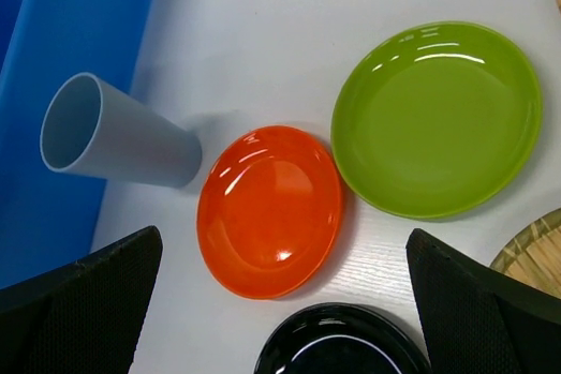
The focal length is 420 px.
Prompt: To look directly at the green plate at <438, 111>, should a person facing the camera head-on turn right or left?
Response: Left.

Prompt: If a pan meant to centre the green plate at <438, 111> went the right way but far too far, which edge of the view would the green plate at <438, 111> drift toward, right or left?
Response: Left.

